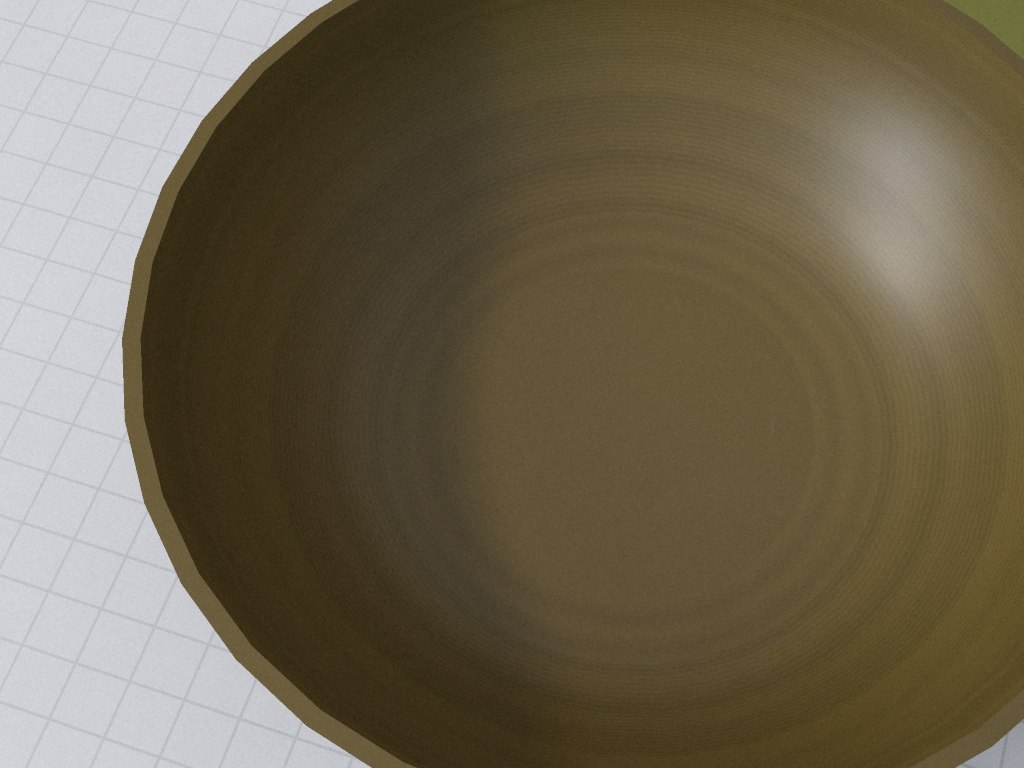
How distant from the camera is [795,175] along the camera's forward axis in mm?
302

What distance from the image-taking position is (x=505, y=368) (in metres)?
0.296

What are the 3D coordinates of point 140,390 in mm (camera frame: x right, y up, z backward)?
(-59, -1, -245)

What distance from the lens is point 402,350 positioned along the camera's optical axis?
0.296 m

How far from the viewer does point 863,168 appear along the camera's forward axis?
11.66 inches

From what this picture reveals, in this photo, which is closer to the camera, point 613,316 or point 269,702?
point 269,702

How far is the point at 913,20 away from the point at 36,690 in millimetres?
198

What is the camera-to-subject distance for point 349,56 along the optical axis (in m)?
0.285

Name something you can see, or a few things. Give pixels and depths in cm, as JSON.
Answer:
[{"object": "bowl", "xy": [602, 381], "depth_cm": 29.4}]

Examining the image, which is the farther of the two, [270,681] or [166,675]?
[166,675]

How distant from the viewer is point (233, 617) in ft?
0.752

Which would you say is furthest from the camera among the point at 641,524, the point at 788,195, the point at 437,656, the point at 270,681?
the point at 788,195

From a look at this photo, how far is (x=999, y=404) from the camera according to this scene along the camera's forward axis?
27.4cm

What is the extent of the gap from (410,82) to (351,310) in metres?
0.045

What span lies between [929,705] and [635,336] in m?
0.093

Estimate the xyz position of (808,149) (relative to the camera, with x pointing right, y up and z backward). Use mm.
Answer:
(58, 46, -300)

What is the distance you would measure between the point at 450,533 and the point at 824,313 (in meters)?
0.084

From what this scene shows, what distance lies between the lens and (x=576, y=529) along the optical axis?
11.05 inches
